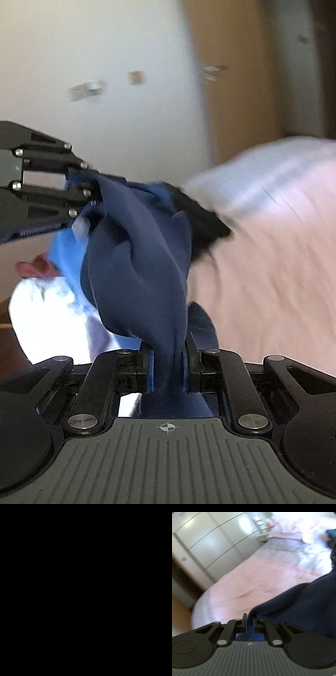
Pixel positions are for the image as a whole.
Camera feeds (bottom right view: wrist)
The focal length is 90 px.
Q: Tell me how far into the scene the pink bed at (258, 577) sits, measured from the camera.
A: 85.1 cm.
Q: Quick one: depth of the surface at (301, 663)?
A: 3.8 cm.
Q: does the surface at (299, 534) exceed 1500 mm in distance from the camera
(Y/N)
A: N.
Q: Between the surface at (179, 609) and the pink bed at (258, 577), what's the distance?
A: 207.1 cm.
